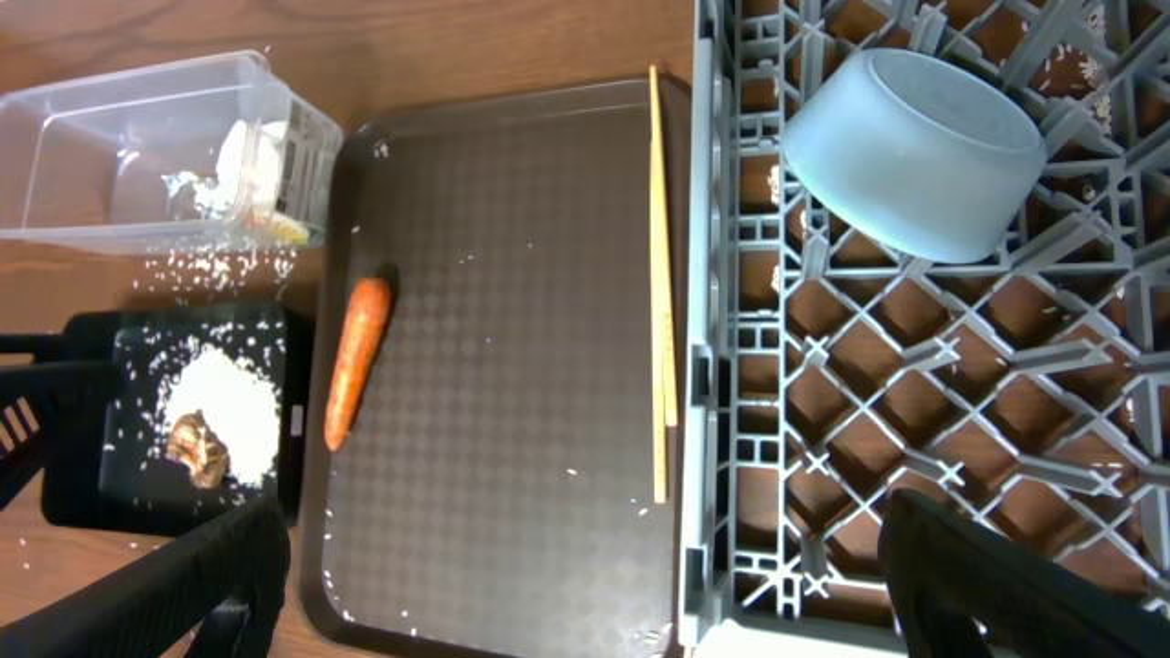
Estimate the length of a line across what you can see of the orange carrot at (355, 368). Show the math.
True size: about 13.8 cm
Edge pixels: (336, 451), (376, 278)
Apparent size = sqrt((376 - 336)^2 + (451 - 278)^2) = 178 px
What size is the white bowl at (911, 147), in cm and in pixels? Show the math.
True size: about 10.1 cm
Edge pixels: (816, 93), (1014, 211)
Apparent size = sqrt((1014 - 816)^2 + (211 - 93)^2) = 230 px
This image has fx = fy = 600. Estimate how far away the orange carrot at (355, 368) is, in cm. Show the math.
Distance = focal length * true size / apparent size = 600 * 13.8 / 178 = 46.5 cm
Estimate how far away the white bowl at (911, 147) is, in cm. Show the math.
Distance = focal length * true size / apparent size = 600 * 10.1 / 230 = 26.3 cm
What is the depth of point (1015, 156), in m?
0.244
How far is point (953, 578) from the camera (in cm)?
7.7
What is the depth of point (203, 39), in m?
0.590
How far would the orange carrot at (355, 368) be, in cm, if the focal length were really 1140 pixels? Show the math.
Distance = focal length * true size / apparent size = 1140 * 13.8 / 178 = 88.4 cm
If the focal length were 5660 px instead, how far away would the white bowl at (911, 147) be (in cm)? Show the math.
Distance = focal length * true size / apparent size = 5660 * 10.1 / 230 = 248.5 cm
